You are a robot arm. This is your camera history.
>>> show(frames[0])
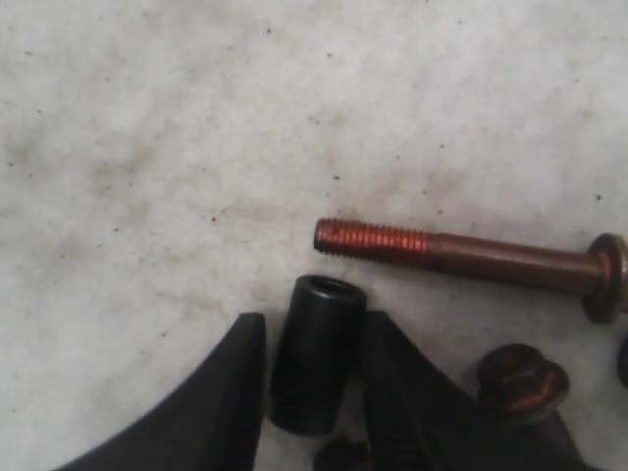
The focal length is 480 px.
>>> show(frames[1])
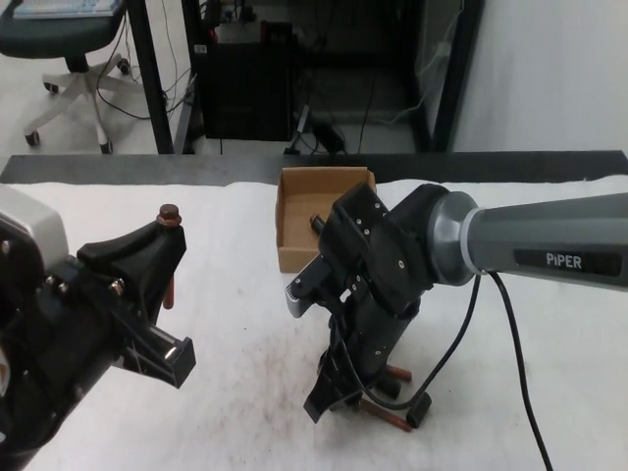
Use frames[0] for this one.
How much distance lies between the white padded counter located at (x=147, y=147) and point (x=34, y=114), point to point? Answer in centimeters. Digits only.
3.1

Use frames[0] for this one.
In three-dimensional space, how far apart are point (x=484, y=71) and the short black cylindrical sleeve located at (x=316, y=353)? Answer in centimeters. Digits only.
7.7

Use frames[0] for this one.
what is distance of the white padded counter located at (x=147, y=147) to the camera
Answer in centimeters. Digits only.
12.4

